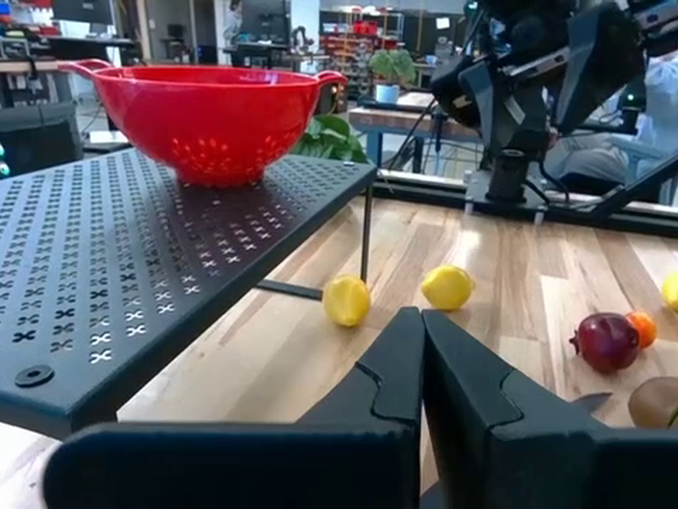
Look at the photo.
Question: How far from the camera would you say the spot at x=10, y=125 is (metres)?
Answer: The camera sees the spot at x=10, y=125 at a depth of 2.399 m.

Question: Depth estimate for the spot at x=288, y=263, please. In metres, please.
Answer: Along the camera's viewing axis, the spot at x=288, y=263 is 0.536 m out.

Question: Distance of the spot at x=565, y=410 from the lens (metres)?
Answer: The photo places the spot at x=565, y=410 at a depth of 0.058 m.

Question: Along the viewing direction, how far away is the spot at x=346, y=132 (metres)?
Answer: The camera sees the spot at x=346, y=132 at a depth of 0.671 m.

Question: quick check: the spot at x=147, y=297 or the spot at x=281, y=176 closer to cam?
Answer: Of the spot at x=147, y=297 and the spot at x=281, y=176, the camera is closer to the spot at x=147, y=297.

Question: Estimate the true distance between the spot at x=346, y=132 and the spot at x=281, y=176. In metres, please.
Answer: distance from the spot at x=346, y=132 to the spot at x=281, y=176 is roughly 0.331 m

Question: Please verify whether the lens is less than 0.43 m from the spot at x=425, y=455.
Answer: Yes.

